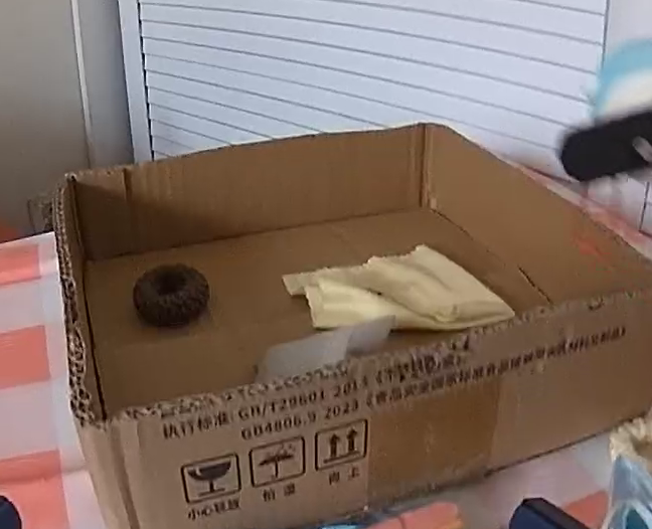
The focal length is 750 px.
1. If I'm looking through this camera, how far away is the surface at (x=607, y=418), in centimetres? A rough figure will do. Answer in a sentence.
I'd estimate 32 centimeters.
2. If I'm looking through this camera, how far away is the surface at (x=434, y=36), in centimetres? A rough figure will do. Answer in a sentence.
I'd estimate 67 centimeters.
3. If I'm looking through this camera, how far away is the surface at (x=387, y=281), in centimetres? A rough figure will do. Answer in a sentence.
I'd estimate 42 centimeters.
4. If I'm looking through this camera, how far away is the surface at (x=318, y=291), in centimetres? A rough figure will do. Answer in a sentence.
I'd estimate 39 centimeters.
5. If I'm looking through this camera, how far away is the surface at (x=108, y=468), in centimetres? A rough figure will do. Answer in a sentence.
I'd estimate 23 centimeters.
